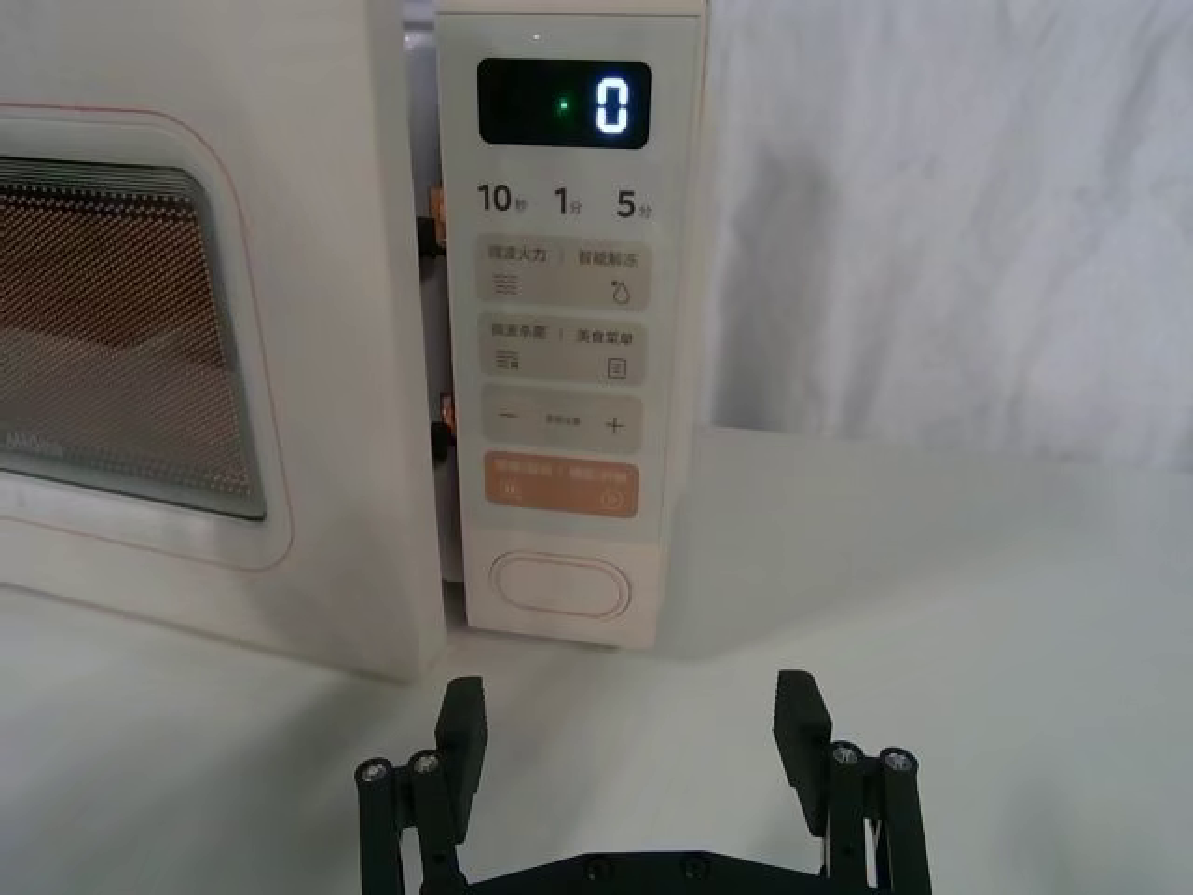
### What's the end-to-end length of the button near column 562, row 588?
approximately 5.7 cm

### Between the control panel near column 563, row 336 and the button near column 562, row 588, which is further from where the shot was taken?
the button

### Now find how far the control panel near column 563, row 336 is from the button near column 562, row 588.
approximately 10.5 cm

